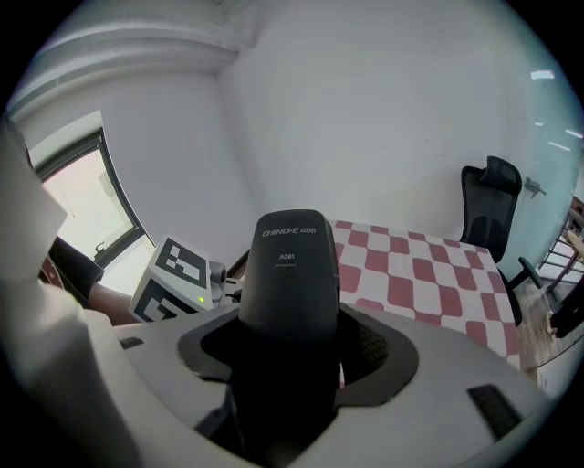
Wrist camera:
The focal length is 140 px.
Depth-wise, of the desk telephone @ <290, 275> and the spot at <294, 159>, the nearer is the desk telephone @ <290, 275>.
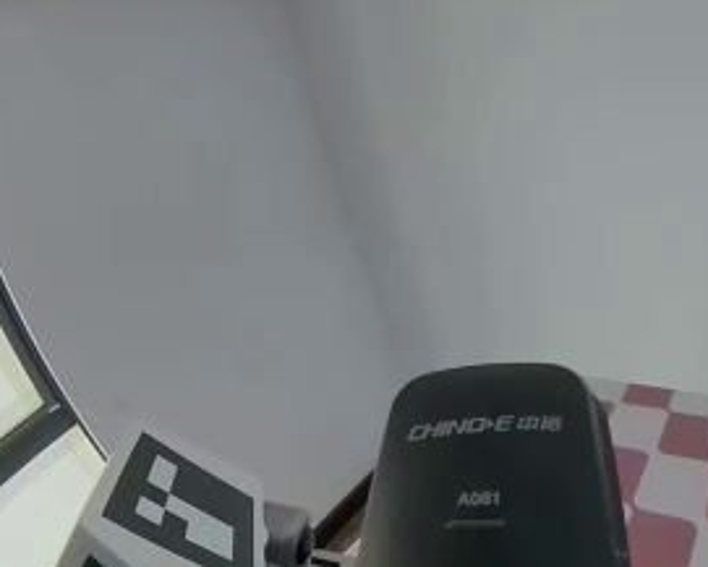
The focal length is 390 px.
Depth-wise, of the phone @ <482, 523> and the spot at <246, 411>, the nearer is the phone @ <482, 523>.
